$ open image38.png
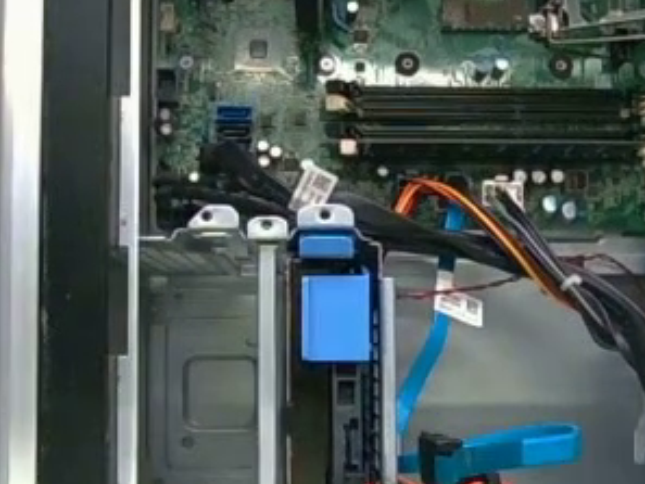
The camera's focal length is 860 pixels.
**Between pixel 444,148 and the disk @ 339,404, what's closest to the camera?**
The disk @ 339,404.

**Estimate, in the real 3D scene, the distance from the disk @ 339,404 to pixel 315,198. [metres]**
About 0.100 m.

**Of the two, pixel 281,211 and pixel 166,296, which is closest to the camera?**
Pixel 281,211.

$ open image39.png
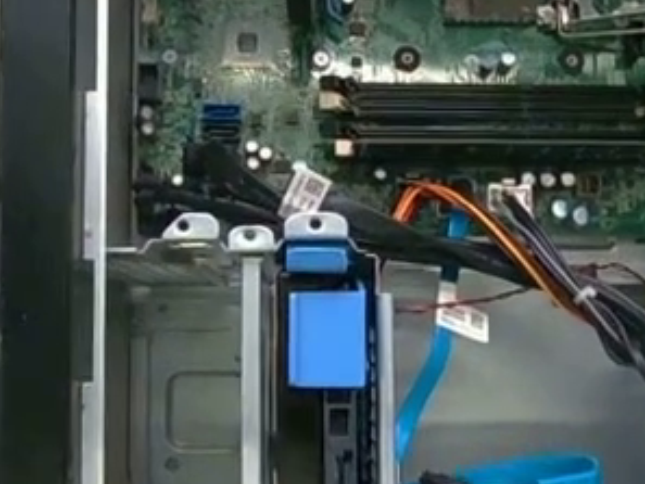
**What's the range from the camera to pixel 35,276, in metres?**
About 0.218 m.

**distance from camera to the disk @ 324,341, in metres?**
About 0.234 m.

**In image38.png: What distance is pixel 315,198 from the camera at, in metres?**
About 0.338 m.

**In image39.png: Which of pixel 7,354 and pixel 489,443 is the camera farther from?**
Pixel 489,443.

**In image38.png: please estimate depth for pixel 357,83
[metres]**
About 0.402 m.

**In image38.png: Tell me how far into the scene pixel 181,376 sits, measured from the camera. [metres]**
About 0.412 m.

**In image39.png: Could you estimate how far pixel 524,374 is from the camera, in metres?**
About 0.393 m.

